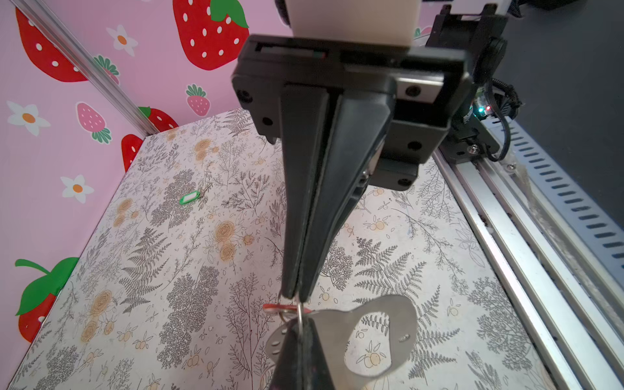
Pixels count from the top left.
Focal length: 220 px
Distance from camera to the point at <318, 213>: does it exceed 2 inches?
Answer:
yes
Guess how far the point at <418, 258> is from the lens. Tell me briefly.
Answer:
It's about 11.1 inches away.
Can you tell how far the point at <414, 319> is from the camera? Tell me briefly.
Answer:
I'd say 9.6 inches.
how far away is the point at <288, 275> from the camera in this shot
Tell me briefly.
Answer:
I'd say 3.4 inches.
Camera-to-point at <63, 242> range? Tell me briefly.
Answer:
18.3 inches or so.
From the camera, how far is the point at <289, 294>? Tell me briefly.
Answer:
Estimated at 3.4 inches.
